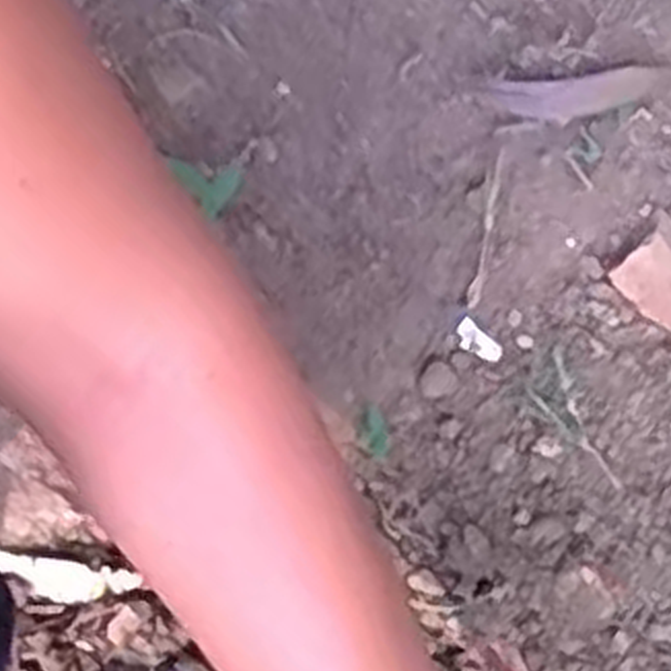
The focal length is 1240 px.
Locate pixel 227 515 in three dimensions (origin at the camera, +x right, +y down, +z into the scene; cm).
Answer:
(-2.9, 4.9, 33.9)

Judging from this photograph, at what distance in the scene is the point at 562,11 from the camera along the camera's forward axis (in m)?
0.636

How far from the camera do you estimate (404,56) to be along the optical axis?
0.640m

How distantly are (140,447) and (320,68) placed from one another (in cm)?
34.9

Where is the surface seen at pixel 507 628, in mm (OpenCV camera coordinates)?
(72, 123, 511)

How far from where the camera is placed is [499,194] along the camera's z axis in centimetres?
58.3

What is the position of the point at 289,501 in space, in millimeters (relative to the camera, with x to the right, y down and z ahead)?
(-12, 45, 336)

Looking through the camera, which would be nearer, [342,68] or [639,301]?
[639,301]

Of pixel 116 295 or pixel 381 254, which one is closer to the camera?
pixel 116 295

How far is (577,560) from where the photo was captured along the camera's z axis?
20.29 inches

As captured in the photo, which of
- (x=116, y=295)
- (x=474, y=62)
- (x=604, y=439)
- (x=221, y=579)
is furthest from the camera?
(x=474, y=62)

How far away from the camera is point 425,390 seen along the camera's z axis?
55.9 cm

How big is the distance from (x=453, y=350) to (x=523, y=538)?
0.093 m

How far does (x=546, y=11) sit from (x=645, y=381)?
8.20 inches

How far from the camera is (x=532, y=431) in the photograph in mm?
551

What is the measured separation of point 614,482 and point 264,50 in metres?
0.290

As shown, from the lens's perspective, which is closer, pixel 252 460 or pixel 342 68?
pixel 252 460

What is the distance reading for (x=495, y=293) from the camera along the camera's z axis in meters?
0.573

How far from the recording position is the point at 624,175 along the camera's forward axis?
0.587 metres

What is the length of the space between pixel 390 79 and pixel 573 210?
12.2 cm

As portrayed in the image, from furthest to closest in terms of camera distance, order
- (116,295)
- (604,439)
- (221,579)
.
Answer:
1. (604,439)
2. (221,579)
3. (116,295)

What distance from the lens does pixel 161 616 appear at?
53.2 centimetres
